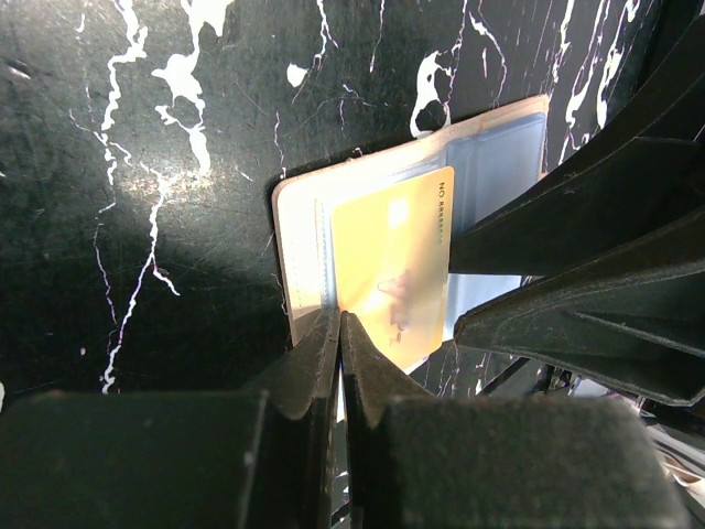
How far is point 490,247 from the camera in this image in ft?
0.572

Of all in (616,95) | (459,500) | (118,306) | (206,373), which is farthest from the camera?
(616,95)

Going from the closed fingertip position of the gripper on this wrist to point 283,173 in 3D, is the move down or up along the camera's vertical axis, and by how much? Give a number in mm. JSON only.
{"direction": "up", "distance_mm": 45}

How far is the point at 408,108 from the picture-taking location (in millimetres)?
146

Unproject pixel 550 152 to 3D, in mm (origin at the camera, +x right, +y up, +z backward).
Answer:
(112, 63, -234)

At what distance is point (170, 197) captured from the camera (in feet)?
0.332

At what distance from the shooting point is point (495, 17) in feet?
0.527

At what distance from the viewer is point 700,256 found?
0.374ft

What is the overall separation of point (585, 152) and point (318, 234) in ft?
0.347

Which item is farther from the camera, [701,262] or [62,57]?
[701,262]

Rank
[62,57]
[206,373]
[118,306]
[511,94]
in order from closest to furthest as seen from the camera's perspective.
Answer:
[62,57] < [118,306] < [206,373] < [511,94]

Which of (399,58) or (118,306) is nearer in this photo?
(118,306)

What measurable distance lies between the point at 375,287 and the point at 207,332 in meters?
0.061

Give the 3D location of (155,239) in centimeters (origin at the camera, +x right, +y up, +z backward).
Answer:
(-4.5, 0.7, -10.2)

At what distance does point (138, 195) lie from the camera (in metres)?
0.096

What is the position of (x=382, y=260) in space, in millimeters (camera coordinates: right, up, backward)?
(13, 3, -152)

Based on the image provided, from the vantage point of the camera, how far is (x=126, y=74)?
0.086 metres

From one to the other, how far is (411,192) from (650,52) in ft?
0.825

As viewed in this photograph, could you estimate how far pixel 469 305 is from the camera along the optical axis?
20.5 centimetres

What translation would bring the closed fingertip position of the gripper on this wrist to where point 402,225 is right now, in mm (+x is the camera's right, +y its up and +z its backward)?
(22, 33, -3)

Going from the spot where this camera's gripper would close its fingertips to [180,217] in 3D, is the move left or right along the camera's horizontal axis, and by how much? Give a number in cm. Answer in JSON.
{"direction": "left", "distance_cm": 3.8}

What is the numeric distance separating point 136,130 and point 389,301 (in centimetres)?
10.3

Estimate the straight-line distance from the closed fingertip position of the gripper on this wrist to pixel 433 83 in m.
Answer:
0.089

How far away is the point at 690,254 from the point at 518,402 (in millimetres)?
116

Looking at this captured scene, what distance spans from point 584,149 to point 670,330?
70 millimetres

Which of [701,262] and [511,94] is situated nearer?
[701,262]

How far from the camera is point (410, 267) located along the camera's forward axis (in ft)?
0.535
